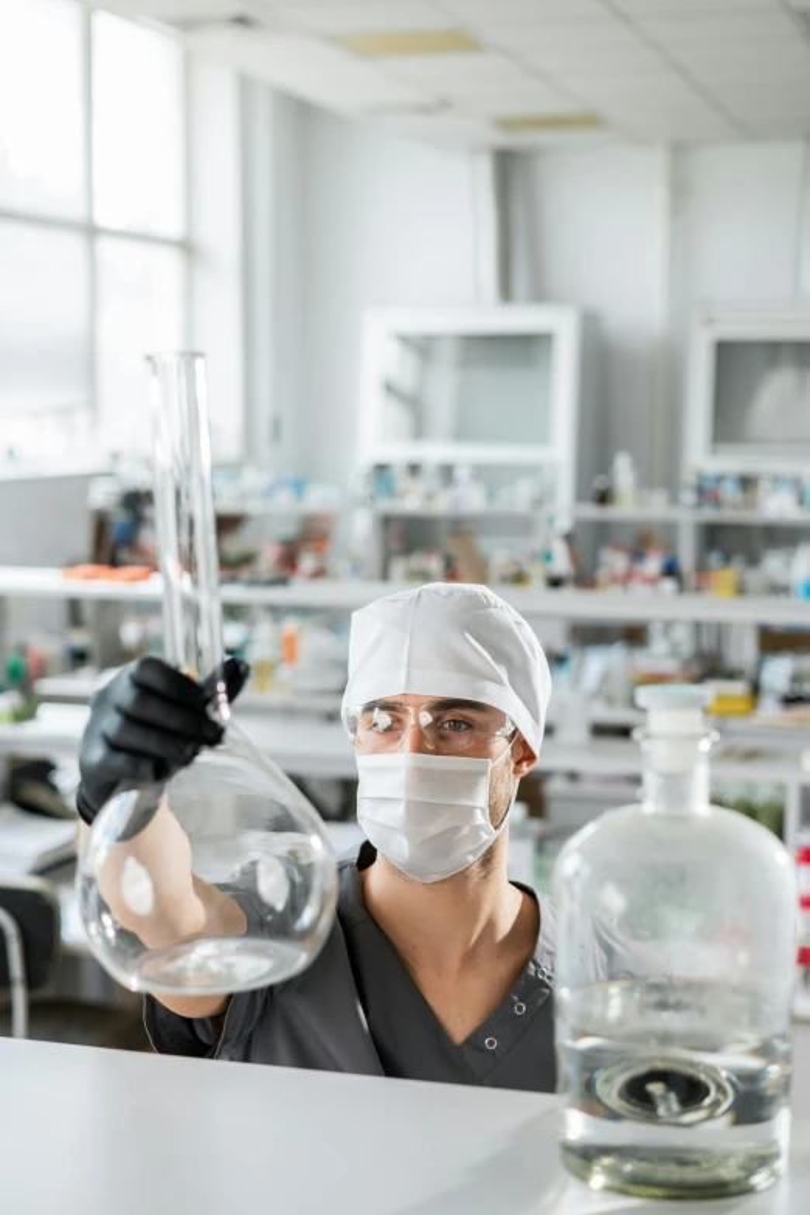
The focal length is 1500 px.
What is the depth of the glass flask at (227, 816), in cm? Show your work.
Endpoints: (199, 353), (199, 995)
Physical span ≈ 25.9 cm
Span in the image = 995 - 353 = 642 px
Depth = focal length * physical span / span in the image = 1500 * 25.9 / 642 = 60.5 cm
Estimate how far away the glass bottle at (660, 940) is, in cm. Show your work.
Endpoints: (673, 685), (673, 1198)
Physical span ≈ 20.2 cm
Span in the image = 1198 - 685 = 513 px
Depth = focal length * physical span / span in the image = 1500 * 20.2 / 513 = 59.1 cm
